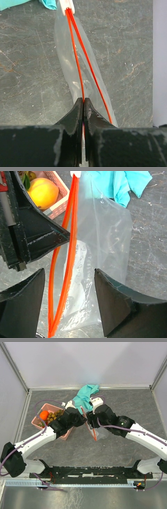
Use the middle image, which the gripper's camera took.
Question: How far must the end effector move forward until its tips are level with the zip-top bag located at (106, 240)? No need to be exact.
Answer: Roughly 19 cm

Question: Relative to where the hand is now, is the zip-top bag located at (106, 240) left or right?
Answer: Right

